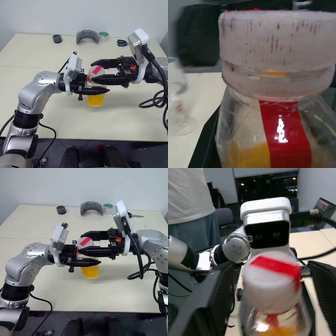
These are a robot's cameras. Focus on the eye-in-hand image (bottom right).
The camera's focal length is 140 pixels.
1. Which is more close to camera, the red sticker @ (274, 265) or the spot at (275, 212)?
the red sticker @ (274, 265)
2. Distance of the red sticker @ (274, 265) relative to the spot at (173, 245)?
25.0 centimeters
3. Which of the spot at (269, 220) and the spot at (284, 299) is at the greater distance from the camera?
the spot at (269, 220)
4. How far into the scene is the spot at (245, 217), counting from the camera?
11.7 centimeters
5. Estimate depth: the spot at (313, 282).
9.5 centimeters
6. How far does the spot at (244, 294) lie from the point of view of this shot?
9.9 centimeters
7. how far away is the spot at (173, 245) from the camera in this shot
27.3 centimeters
